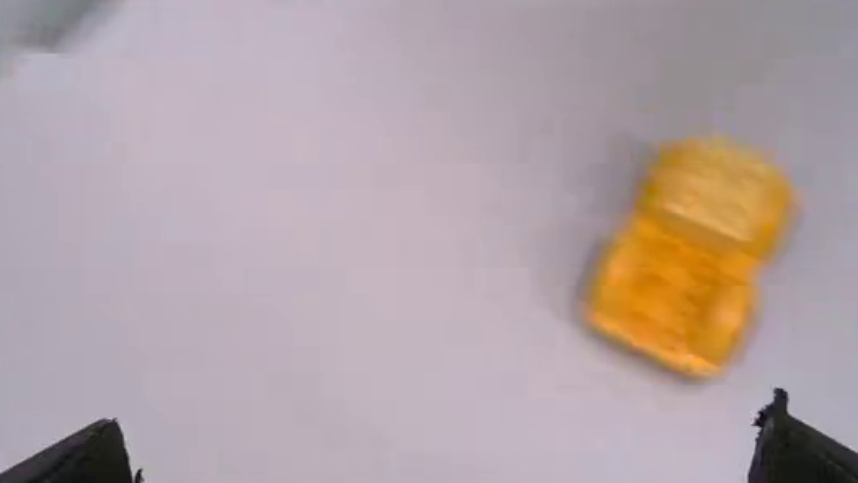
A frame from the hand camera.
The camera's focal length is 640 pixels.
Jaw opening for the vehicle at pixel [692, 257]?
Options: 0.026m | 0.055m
0.055m
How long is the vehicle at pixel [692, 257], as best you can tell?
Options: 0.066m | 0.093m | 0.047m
0.093m
